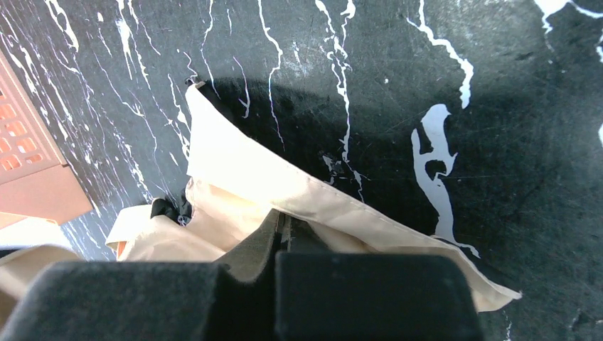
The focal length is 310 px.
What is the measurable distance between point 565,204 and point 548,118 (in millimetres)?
25

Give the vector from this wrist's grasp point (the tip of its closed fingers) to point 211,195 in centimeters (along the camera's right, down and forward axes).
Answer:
(-4.1, -0.6, 1.9)

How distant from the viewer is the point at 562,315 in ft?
0.315

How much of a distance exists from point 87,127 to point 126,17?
0.522 feet

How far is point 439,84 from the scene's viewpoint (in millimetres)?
89

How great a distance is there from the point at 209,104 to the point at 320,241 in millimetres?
86

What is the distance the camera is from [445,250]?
106 mm

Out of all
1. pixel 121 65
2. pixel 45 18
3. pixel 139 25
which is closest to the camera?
pixel 139 25

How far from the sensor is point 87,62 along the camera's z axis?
225 millimetres

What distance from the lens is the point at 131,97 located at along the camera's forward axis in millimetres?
207

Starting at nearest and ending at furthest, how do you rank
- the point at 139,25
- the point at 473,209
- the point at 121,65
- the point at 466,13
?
the point at 466,13, the point at 473,209, the point at 139,25, the point at 121,65

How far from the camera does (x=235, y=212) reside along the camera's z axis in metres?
0.163

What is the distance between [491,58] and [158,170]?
21.9cm

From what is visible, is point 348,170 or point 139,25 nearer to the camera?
point 348,170

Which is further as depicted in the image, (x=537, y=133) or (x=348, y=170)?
(x=348, y=170)

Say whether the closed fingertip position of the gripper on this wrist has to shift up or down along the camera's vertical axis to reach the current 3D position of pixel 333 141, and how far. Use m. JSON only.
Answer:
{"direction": "up", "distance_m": 0.030}

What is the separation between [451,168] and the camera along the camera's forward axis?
0.097 m

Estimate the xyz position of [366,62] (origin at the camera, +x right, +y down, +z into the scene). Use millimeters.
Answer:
(21, -36, 99)

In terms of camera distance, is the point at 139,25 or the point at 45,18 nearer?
the point at 139,25

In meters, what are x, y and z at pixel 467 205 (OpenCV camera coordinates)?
(0.054, 0.010, 0.099)

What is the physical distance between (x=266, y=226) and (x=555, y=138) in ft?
0.290

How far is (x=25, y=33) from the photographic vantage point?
27.6 centimetres

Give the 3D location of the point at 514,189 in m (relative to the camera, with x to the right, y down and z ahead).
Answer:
(0.062, 0.005, 0.089)

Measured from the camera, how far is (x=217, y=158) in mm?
150

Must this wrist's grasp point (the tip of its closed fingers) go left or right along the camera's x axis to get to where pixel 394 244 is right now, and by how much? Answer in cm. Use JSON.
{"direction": "right", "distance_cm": 4.1}

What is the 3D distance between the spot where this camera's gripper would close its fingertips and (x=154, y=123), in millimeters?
116
